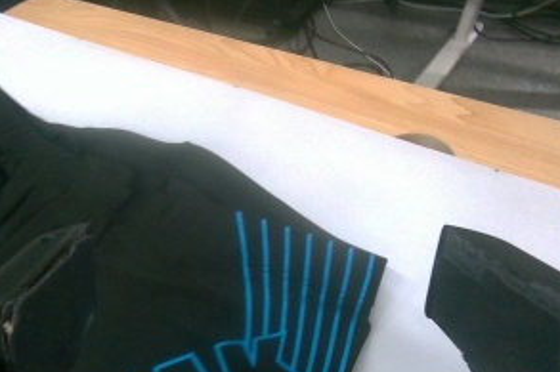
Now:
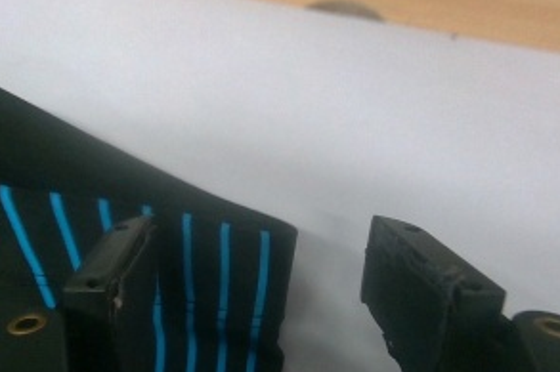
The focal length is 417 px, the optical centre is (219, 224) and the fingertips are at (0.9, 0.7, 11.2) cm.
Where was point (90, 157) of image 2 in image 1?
[269, 206]
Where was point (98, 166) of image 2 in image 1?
[272, 212]
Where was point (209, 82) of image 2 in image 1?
[334, 174]
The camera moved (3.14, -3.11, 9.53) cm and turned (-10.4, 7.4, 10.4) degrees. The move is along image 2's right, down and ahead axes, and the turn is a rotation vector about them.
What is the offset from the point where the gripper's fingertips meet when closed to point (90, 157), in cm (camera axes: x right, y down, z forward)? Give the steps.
Match in image 1: (269, 206)
Lens distortion: small
With the camera's turn undone = (269, 206) rotated by (10.4, -7.4, -10.4) degrees = (205, 125)
Shift in x = 205 - 90 = 115 px
Pixels from centre = 205 - 219 = -14 px
Depth = (focal length * move right - pixels from centre * move ahead) / shift = (417 * 3.14 - (-14) * 9.53) / 115 = (1309.38 - (-133.42)) / 115 = 1442.8 / 115 = 12.5 cm
Right of the camera = (x - centre x) * depth / focal length = (90 - 219) * 12.5 / 417 = -3.9 cm
Down from the camera = (y - centre y) * depth / focal length = (157 - 224) * 12.5 / 417 = -2.0 cm
From the fingertips = (right, down, depth) - fingertips = (-3.9, -2.0, 12.5) - (0.9, 0.7, 11.2) = (-4.8, -2.7, 1.3) cm
Would closing now pinch that exact spot? no
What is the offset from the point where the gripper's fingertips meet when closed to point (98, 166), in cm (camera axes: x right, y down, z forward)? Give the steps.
Match in image 1: (272, 212)
Lens distortion: small
With the camera's turn undone = (272, 212) rotated by (10.4, -7.4, -10.4) degrees = (209, 131)
Shift in x = 209 - 98 = 111 px
Pixels from centre = 209 - 219 = -10 px
Depth = (focal length * move right - pixels from centre * move ahead) / shift = (417 * 3.14 - (-10) * 9.53) / 111 = (1309.38 - (-95.3)) / 111 = 1404.68 / 111 = 12.7 cm
Right of the camera = (x - centre x) * depth / focal length = (98 - 219) * 12.7 / 417 = -3.7 cm
Down from the camera = (y - centre y) * depth / focal length = (166 - 224) * 12.7 / 417 = -1.8 cm
From the fingertips = (right, down, depth) - fingertips = (-3.7, -1.8, 12.7) - (0.9, 0.7, 11.2) = (-4.6, -2.5, 1.5) cm
Would closing now pinch that exact spot? no
